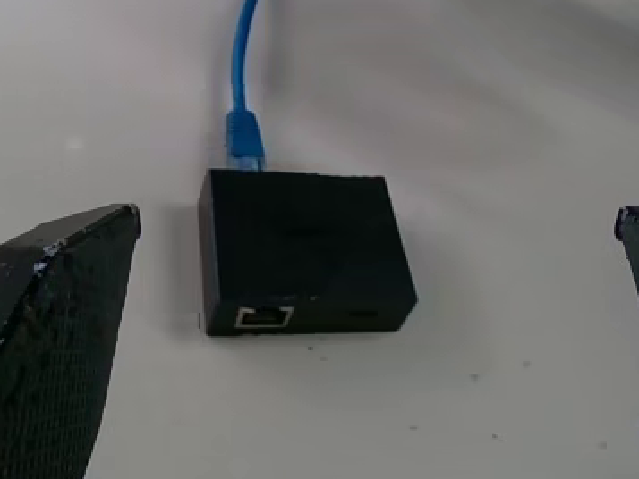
the point at (444, 283) depth: 21.8 cm
the point at (13, 394) depth value: 6.6 cm
nearer of the point at (296, 40) and the point at (83, 327): the point at (83, 327)
lens-to-point at (290, 151) distance: 23.2 cm
distance from the point at (226, 136) to the point at (25, 243): 15.2 cm
nearer the camera, the point at (25, 243) or the point at (226, 136): the point at (25, 243)
3D dist the point at (290, 151) to the point at (13, 394): 17.3 cm
